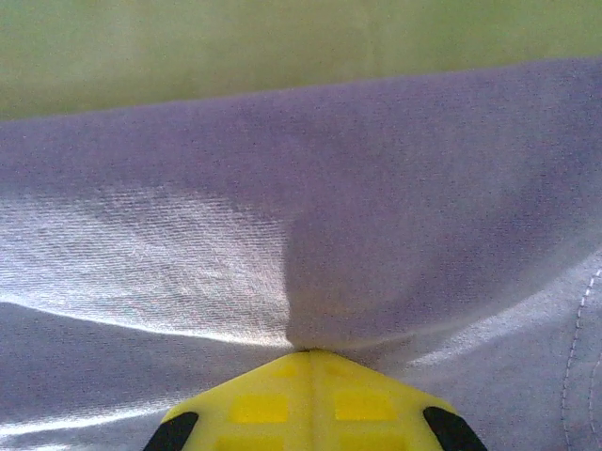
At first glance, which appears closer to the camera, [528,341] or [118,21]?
[118,21]

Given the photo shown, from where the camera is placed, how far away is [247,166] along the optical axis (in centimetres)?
7.1

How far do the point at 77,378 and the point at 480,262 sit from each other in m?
0.100

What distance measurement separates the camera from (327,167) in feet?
0.239

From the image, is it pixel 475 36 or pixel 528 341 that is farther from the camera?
pixel 528 341

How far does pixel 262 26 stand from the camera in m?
0.065

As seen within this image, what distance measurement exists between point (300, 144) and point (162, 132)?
0.086ft

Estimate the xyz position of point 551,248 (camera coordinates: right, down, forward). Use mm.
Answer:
(55, 5, 80)

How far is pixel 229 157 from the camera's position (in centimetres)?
7.1

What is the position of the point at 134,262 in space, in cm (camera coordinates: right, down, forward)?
(-3.5, 0.8, 7.5)

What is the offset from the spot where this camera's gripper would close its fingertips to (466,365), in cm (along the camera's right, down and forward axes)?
(4.0, 0.0, 0.1)

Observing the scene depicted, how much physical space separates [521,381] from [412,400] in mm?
53

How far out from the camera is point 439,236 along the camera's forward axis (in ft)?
0.253

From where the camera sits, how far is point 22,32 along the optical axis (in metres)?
0.063

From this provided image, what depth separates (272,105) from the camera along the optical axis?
2.68 inches

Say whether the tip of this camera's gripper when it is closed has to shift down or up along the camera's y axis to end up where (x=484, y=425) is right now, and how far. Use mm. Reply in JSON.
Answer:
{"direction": "down", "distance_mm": 20}

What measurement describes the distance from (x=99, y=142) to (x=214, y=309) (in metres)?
0.041

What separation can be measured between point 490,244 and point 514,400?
53 millimetres

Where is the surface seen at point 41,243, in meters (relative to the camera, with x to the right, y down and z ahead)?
(-0.052, 0.004, 0.072)

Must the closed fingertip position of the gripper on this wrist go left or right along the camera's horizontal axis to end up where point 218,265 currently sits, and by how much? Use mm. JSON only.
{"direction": "left", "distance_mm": 20}

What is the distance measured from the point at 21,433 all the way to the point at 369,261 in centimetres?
10.1

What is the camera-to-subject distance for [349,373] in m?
0.077

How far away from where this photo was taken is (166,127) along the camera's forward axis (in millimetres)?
68

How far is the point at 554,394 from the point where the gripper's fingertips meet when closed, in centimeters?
7.0
